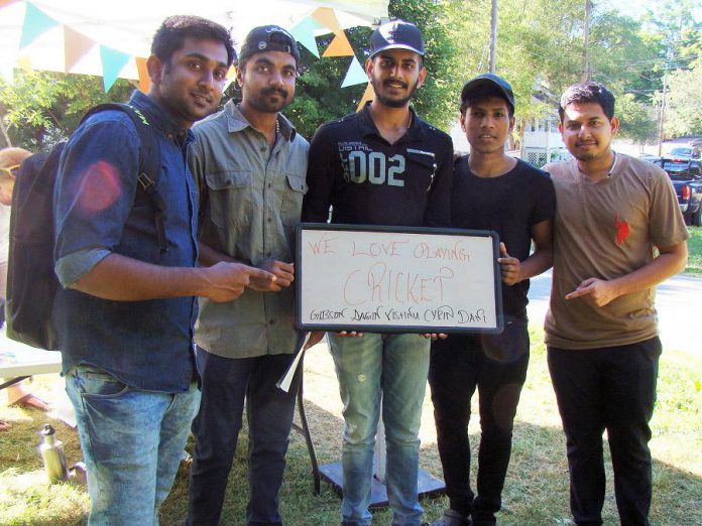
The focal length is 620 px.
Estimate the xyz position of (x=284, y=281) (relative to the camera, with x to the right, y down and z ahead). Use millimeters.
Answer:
(-242, 68, 2262)

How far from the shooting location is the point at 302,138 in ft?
9.07

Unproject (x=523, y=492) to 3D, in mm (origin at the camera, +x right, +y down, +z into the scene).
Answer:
(979, 1299, 3494)

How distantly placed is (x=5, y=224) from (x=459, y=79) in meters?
22.7

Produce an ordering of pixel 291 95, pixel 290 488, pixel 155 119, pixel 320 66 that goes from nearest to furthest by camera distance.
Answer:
pixel 155 119 < pixel 291 95 < pixel 290 488 < pixel 320 66

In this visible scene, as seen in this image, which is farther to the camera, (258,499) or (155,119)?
(258,499)

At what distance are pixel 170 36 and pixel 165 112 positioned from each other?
235 millimetres

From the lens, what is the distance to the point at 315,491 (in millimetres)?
3457

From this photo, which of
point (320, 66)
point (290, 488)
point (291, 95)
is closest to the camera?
point (291, 95)

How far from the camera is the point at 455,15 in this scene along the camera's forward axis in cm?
2447

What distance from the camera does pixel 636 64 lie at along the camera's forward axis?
4122 centimetres

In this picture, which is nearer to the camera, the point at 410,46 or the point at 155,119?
the point at 155,119

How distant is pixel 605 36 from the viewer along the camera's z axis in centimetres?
3691

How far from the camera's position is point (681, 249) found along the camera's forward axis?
2766 mm

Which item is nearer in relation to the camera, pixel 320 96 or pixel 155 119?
pixel 155 119

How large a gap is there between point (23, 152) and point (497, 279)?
3660 millimetres

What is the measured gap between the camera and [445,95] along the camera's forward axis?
694 inches

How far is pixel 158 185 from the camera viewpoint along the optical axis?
5.86 feet

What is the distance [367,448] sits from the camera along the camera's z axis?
276 centimetres

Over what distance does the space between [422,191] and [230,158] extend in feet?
2.70

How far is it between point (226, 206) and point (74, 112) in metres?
15.6

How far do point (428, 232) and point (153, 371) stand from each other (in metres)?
1.25

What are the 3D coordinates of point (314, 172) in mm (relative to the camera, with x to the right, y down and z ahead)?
(-158, -388, 2650)
